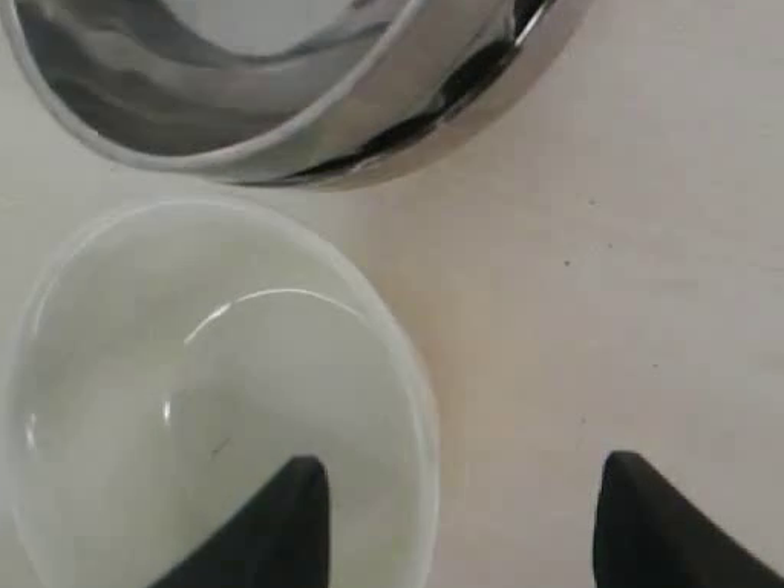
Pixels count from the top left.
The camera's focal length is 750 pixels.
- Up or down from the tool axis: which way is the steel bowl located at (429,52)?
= up
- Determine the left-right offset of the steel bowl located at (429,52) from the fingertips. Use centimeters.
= left by 0.4
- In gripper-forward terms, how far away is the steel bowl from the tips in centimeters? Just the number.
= 2.4
